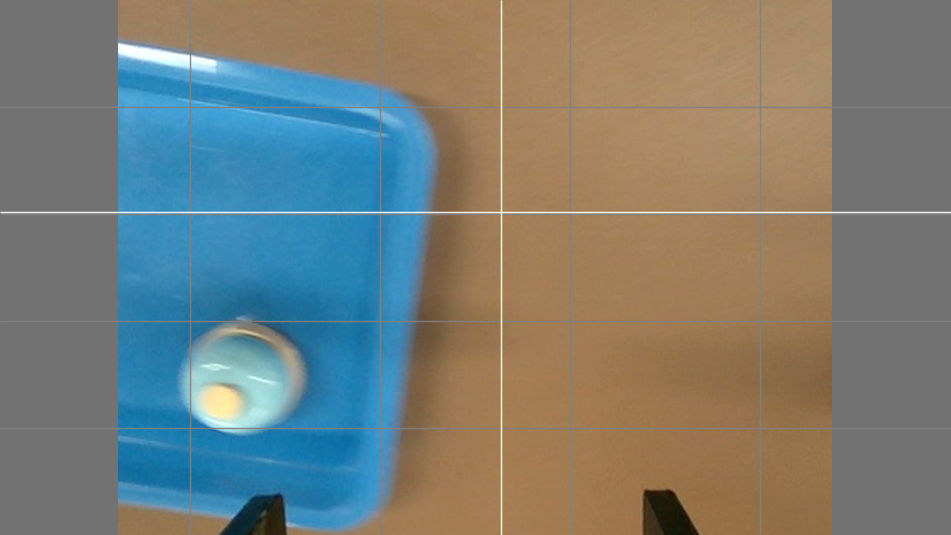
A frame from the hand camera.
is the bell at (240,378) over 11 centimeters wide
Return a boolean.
False
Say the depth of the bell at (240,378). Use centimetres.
32.8 centimeters
